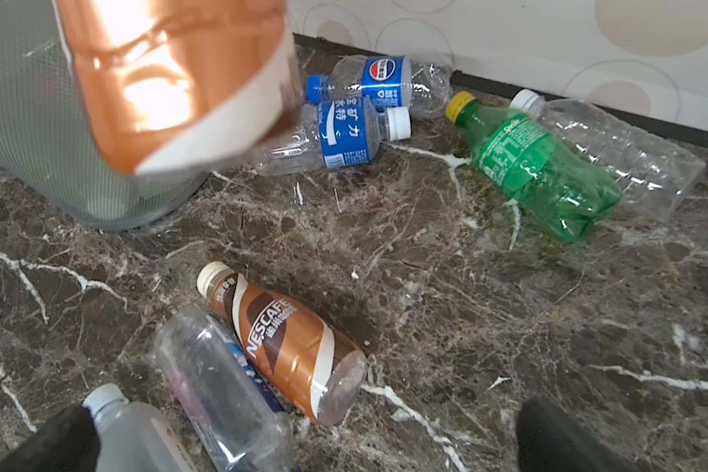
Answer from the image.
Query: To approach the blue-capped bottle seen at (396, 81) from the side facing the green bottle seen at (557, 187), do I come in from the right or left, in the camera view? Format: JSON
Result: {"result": "right"}
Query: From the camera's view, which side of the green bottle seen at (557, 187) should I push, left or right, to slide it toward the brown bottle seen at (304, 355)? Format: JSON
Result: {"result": "right"}
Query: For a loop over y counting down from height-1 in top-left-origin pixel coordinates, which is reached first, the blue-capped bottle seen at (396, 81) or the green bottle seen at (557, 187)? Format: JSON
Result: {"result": "the green bottle"}
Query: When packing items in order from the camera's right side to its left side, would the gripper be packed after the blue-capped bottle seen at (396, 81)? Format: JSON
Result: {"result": "yes"}
